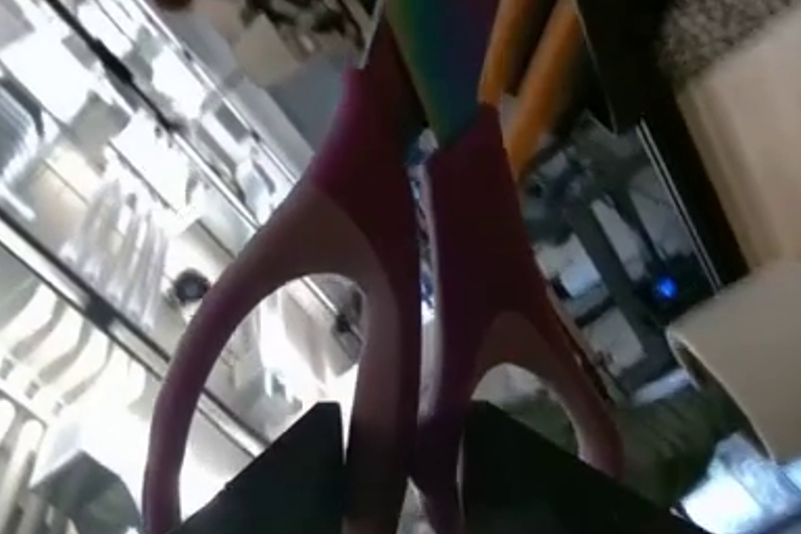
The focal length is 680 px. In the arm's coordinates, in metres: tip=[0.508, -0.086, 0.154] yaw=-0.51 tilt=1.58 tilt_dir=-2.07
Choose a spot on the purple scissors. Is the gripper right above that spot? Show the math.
Purple scissors: pixel (395, 345)
Spot straight below the gripper: (524, 358)
Gap right in the picture ≈ -0.017 m
Gap up in the picture ≈ 0.006 m
Picture right, in the arm's axes = (cos(yaw), sin(yaw)) = (cos(-0.51), sin(-0.51)) = (0.873, -0.488)
Picture up, in the arm's axes = (-sin(yaw), cos(yaw)) = (0.488, 0.873)
Move = gap right * picture right + gap up * picture up = -0.017 * (0.873, -0.488) + 0.006 * (0.488, 0.873) = (-0.012, 0.014) m
Goal = tip + move = (0.508, -0.086) + (-0.012, 0.014) = (0.496, -0.072) m
Length of the move = sqrt((-0.012)^2 + 0.014^2) = 0.018 m
Lined up (within 0.02 m)? 0.018 < 0.02, so yes
